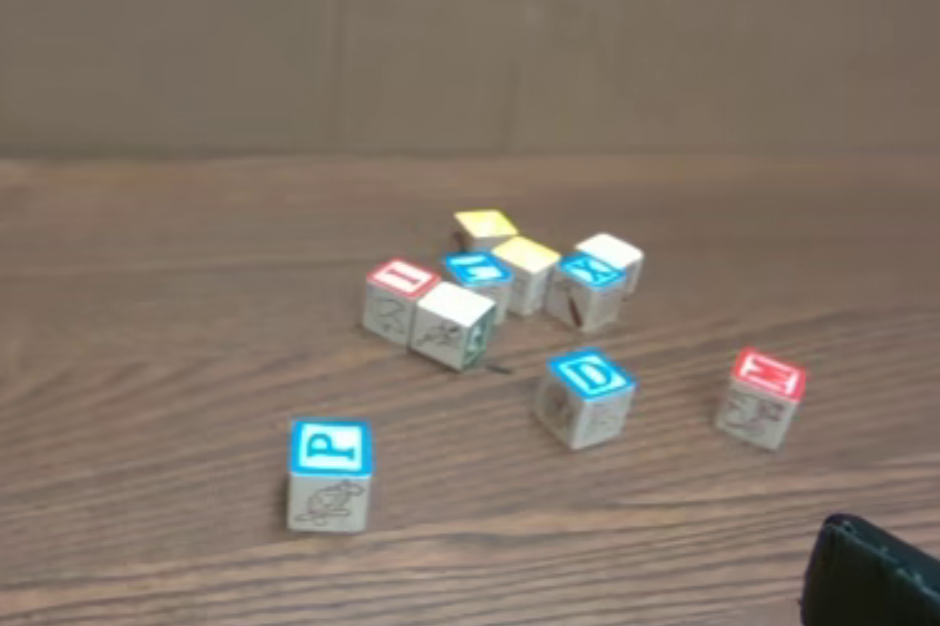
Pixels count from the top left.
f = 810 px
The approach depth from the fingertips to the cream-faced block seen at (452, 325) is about 0.274 m.
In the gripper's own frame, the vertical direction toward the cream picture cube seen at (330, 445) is down.
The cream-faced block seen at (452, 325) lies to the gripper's right.
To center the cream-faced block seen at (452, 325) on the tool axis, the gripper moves 0.040 m right and 0.125 m down.
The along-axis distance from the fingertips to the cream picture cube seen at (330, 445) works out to 0.179 m.
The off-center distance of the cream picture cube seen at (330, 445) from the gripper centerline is 0.015 m left.
